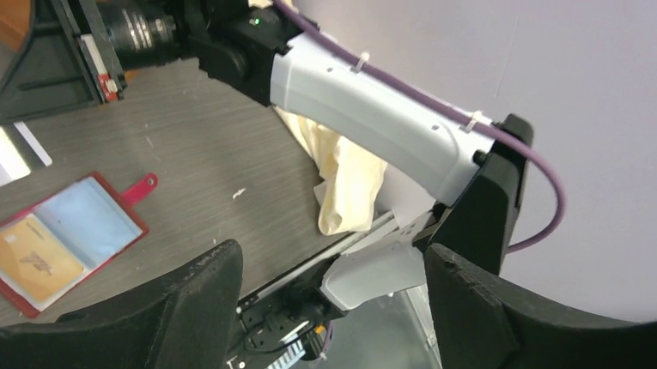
Input: Would the tan-gold credit card seen at (x=31, y=257) appear on the left or right if this photo were shown unmirrored?
Output: left
Input: Which way does the red card holder seen at (x=127, y=199) travel if it's shoved inward, toward the photo's middle, left or right?
Output: right
